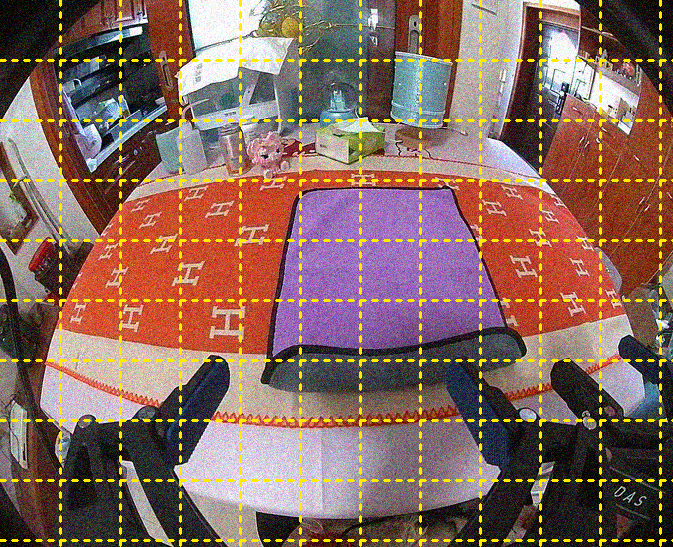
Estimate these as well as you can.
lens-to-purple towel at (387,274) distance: 0.329 meters
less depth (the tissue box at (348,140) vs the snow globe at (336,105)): The tissue box
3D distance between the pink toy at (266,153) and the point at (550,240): 0.589 meters
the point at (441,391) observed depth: 0.242 meters
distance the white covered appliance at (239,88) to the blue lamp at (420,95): 0.450 meters
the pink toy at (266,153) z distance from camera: 0.445 meters
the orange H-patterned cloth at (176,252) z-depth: 0.371 meters
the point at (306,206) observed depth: 0.408 meters
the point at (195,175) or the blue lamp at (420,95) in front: The blue lamp at (420,95)
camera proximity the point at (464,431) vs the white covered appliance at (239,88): The point at (464,431)
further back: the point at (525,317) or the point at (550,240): The point at (550,240)
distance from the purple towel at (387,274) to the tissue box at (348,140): 0.303 meters
